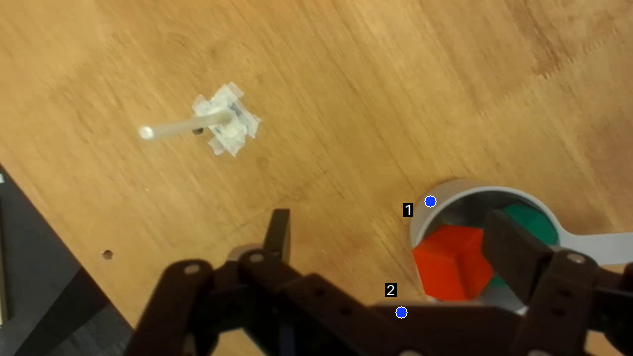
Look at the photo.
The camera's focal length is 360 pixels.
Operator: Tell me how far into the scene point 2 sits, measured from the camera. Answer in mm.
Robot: 93 mm
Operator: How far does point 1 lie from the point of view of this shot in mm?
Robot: 245 mm
